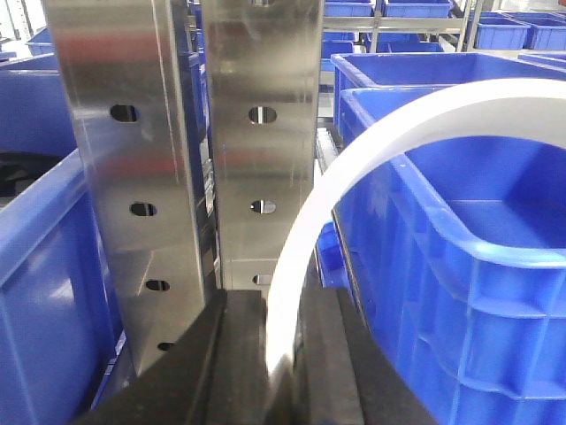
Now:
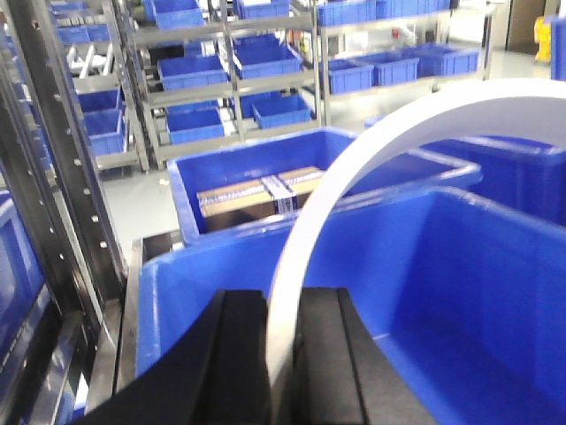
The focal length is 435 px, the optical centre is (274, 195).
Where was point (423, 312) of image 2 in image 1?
[539, 192]
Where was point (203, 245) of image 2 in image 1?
[382, 88]
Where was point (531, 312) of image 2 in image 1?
out of view
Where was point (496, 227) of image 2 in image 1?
out of view
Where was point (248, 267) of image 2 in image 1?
hidden
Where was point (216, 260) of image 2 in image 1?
[388, 101]
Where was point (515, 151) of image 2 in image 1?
out of view
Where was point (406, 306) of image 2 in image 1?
[525, 184]
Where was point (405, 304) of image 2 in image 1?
[525, 182]
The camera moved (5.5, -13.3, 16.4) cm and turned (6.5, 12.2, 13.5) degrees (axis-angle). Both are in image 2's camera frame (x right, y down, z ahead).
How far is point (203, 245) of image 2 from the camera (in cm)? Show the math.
Same point in image 1: (382, 88)
Lens distortion: small
With the camera's turn undone = (382, 88) rotated by (-6.5, -12.2, -13.5) degrees = (266, 130)
Parallax in y = 130 − 245 = -115 px
Pixels from centre = 130 − 195 = -65 px
Depth = (focal length × move down − pixels from centre × move ahead) ÷ parallax = (435 × (-13.3) − (-65) × 16.4) ÷ (-115) = (-5785.5 − (-1066)) ÷ (-115) = -4719.5 ÷ (-115) = 41.0 cm
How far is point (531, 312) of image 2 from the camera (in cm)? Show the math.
Same point in image 1: out of view, so can't triangulate
Depth ≈ 36.9 cm
